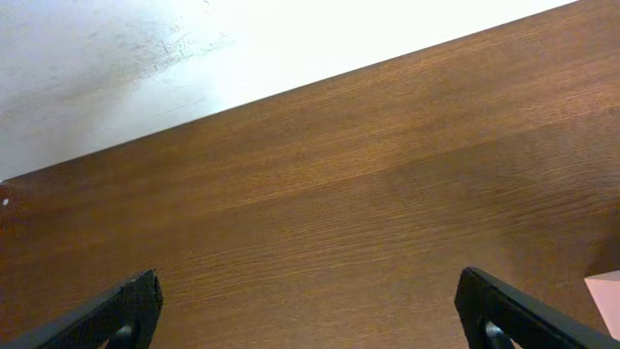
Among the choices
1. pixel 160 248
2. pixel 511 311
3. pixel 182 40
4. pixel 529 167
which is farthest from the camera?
pixel 160 248

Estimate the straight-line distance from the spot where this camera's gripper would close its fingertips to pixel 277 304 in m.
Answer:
0.306

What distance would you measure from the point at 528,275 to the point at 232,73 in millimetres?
408

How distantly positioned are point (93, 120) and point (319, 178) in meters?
0.322

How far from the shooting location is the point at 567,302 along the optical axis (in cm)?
31.3

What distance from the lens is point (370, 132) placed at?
40.8 cm

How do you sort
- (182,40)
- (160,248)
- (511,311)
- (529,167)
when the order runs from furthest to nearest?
(160,248)
(529,167)
(182,40)
(511,311)

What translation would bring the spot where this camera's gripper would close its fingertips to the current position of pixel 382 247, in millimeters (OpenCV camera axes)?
(83, 50, 271)

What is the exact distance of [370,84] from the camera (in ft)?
1.397

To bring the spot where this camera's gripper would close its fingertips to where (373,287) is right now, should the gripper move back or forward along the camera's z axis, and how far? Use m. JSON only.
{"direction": "forward", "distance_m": 0.261}

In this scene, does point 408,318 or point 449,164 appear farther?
point 449,164

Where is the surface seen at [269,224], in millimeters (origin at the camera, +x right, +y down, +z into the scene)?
(-53, 63, 403)

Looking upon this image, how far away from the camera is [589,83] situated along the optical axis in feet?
1.197

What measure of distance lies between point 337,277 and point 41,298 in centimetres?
43.1

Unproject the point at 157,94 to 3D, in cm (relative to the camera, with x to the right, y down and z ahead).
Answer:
(-20.0, -10.5, 40.6)

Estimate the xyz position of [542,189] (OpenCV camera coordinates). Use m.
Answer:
(0.256, 0.016, 0.346)

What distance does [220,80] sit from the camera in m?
0.405

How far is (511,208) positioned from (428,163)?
101mm

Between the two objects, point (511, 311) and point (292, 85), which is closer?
point (511, 311)

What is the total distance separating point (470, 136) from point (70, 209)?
0.582 m

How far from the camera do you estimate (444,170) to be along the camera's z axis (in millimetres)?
374

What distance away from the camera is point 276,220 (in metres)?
0.403

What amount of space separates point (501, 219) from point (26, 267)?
2.155ft

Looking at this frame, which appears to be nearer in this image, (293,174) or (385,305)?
(385,305)

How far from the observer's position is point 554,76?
37.6cm

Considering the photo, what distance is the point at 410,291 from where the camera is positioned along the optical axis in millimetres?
347

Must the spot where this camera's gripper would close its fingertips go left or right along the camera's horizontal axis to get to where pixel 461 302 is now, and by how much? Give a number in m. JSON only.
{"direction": "right", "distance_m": 0.046}
